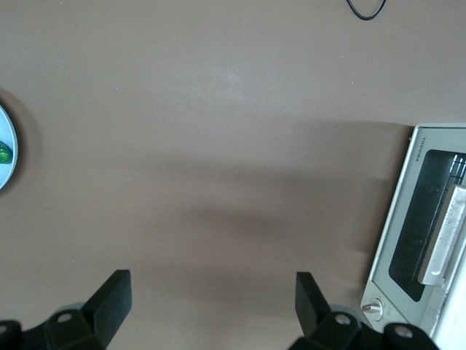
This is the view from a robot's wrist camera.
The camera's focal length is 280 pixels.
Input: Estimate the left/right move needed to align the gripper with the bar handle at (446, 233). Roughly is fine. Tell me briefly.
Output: About 11 inches right, I think.
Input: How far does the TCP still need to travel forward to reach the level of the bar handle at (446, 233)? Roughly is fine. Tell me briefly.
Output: The bar handle at (446, 233) is 7 inches ahead.
